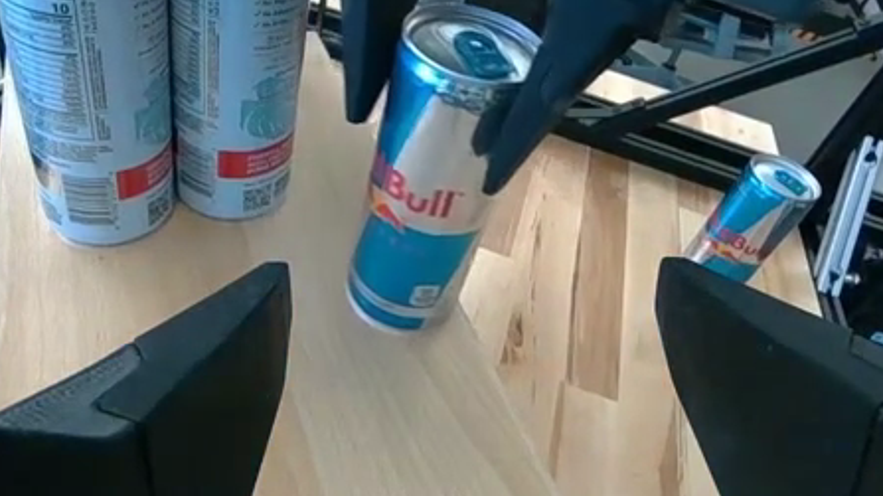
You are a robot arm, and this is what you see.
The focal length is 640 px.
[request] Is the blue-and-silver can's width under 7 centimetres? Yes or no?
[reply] Yes.
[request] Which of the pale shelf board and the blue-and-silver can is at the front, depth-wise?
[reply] The blue-and-silver can is closer to the camera.
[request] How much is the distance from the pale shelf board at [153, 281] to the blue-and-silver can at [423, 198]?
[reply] The distance is about 13.1 centimetres.
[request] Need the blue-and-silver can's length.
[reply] Best guess, 14.2 centimetres.
